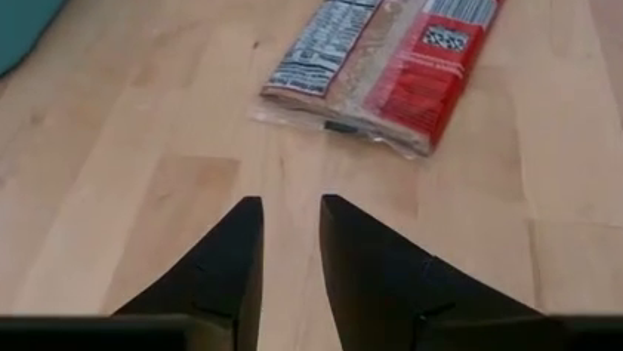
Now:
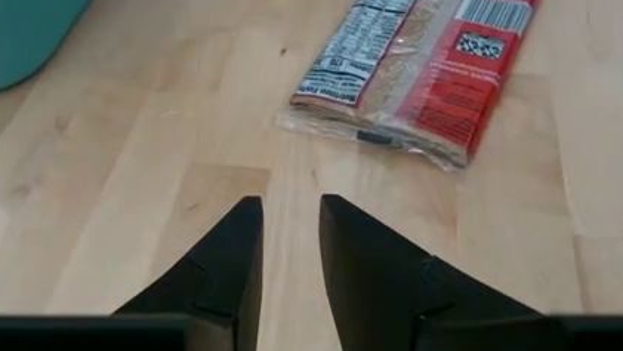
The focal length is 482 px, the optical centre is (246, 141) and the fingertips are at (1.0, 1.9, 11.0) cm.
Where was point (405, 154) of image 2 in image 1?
[371, 143]
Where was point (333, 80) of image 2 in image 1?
[303, 72]
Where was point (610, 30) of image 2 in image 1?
[571, 23]
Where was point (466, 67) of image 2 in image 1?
[432, 59]
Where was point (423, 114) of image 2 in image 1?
[389, 105]
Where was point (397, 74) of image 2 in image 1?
[364, 66]
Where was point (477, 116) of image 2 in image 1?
[440, 106]
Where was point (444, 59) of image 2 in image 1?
[411, 52]
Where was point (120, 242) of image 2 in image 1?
[92, 232]
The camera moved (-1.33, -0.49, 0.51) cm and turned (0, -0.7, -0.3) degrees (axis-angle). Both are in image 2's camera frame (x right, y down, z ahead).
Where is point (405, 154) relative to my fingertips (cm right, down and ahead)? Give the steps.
Match in image 1: (371, 143)
Lens distortion: small
Corrected for the turn = (371, 143) rotated by (0, 0.7, 0.3) degrees = (377, 144)
Parallax in x = 377 - 405 = -28 px
Pixels from centre = 377 - 246 = 131 px
Depth = (focal length * move right - pixels from centre * move ahead) / parallax = (482 * (-1.33) - 131 * 0.51) / (-28) = (-641.06 - 66.81) / (-28) = -707.87 / (-28) = 25.3 cm
Right of the camera = (x - centre x) * depth / focal length = (405 - 246) * 25.3 / 482 = 8.3 cm
Down from the camera = (y - centre y) * depth / focal length = (154 - 141) * 25.3 / 482 = 0.7 cm
Offset = (right, down, depth) - fingertips = (8.3, 0.7, 25.3) - (1.0, 1.9, 11.0) = (7.3, -1.2, 14.3) cm
Would closing now pinch that exact spot? no
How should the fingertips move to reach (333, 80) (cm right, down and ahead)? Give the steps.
Match in image 1: (303, 72)
Lens distortion: small
Corrected for the turn = (303, 72) rotated by (0, 0.7, 0.3) degrees = (309, 72)
Parallax in x = 309 - 333 = -24 px
Pixels from centre = 309 - 246 = 63 px
Depth = (focal length * move right - pixels from centre * move ahead) / parallax = (482 * (-1.33) - 63 * 0.51) / (-24) = (-641.06 - 32.13) / (-24) = -673.19 / (-24) = 28.0 cm
Right of the camera = (x - centre x) * depth / focal length = (333 - 246) * 28.0 / 482 = 5.1 cm
Down from the camera = (y - centre y) * depth / focal length = (80 - 141) * 28.0 / 482 = -3.5 cm
Offset = (right, down, depth) - fingertips = (5.1, -3.5, 28.0) - (1.0, 1.9, 11.0) = (4.1, -5.4, 17.0) cm
Would closing now pinch that exact spot? no
